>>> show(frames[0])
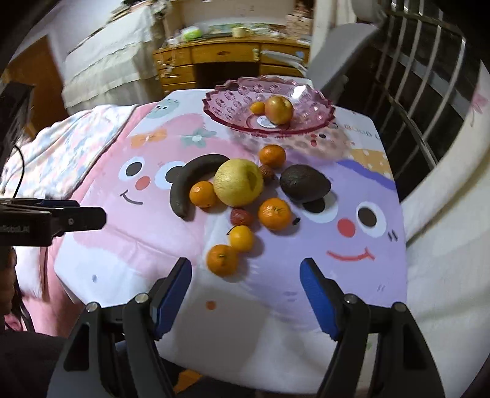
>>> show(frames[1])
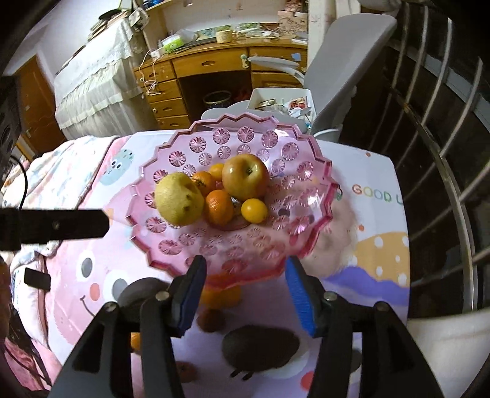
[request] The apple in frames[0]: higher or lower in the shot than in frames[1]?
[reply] higher
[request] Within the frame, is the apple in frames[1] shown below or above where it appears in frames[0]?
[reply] below
